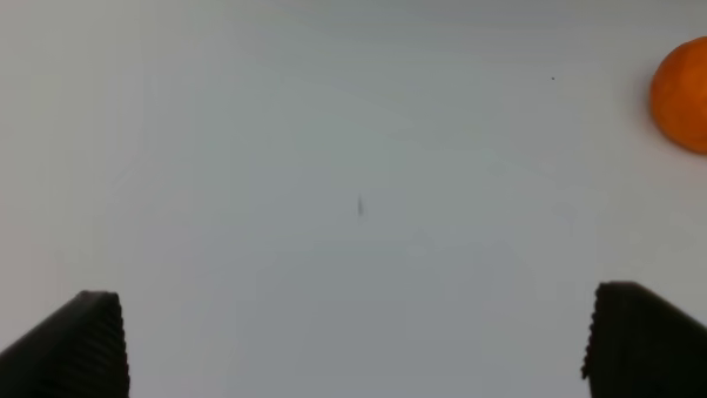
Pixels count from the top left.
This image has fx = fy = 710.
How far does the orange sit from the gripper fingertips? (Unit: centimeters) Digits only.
39.0
